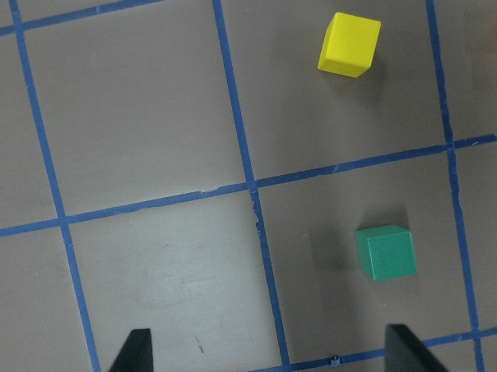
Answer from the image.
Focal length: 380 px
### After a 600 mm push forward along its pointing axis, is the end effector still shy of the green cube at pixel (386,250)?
No

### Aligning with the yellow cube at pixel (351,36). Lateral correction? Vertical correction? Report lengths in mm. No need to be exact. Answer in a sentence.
You point straight at the yellow cube at pixel (351,36) after moving 106 mm right and 199 mm up.

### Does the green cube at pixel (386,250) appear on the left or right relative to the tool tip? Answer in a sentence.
The lateral correction needed for the green cube at pixel (386,250) is to the right.

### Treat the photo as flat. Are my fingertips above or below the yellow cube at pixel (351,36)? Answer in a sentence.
In the photo, the fingertips are below the yellow cube at pixel (351,36).

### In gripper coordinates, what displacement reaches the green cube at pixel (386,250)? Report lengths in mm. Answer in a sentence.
It's 152 mm right, 30 mm down and 261 mm forward in the gripper's frame.

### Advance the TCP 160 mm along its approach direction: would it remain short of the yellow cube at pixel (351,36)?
Yes

